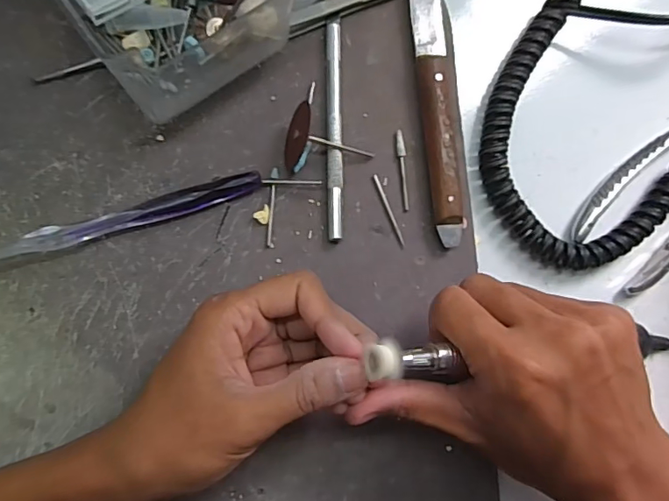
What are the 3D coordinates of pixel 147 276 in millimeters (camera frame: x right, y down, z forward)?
(-101, 14, 259)

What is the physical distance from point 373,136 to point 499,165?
7.1 centimetres

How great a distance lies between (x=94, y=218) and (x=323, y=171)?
0.409ft

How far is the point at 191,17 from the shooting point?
252mm

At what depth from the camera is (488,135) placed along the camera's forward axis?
11.39 inches

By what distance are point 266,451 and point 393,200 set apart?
0.155m

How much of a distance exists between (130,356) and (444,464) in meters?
0.183

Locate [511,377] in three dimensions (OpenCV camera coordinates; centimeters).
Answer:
(6.8, 5.1, 19.6)

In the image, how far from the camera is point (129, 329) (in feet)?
0.832

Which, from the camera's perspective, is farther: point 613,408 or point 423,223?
point 423,223

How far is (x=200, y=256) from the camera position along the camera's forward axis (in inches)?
10.40

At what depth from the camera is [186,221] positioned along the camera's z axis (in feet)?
0.869

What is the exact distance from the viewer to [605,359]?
7.98 inches

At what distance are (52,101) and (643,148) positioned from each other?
1.071ft

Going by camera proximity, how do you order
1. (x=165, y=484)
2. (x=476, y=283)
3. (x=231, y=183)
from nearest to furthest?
(x=165, y=484), (x=476, y=283), (x=231, y=183)

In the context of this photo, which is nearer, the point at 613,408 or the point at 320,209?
the point at 613,408

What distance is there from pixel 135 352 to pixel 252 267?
3.06 inches

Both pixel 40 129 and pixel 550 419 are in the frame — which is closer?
pixel 550 419

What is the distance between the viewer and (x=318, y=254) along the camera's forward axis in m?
0.274

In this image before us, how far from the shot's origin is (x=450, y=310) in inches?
8.68

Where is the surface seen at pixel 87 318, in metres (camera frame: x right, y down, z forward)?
(-0.133, 0.037, 0.252)

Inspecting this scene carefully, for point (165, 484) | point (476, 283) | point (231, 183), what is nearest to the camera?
point (165, 484)

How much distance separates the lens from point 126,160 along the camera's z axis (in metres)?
0.263
